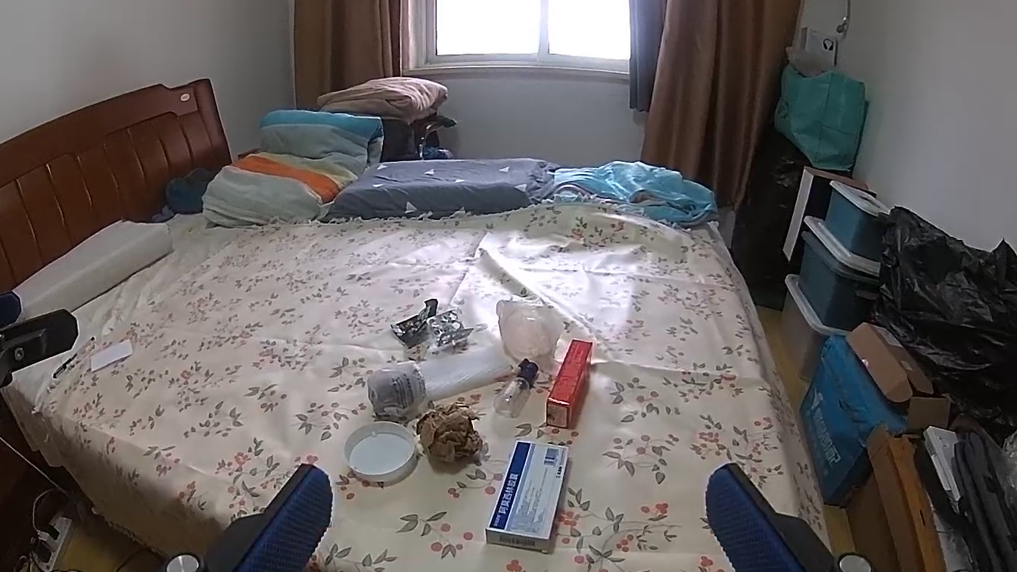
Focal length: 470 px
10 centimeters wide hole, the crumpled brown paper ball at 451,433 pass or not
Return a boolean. true
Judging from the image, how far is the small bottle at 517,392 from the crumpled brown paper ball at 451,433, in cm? 15.0 centimeters
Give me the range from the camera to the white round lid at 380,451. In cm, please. 55.6 centimeters
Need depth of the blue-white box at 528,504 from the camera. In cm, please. 46.7 centimeters
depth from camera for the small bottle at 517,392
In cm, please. 64.4 centimeters
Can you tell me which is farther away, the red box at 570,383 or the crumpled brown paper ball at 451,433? the red box
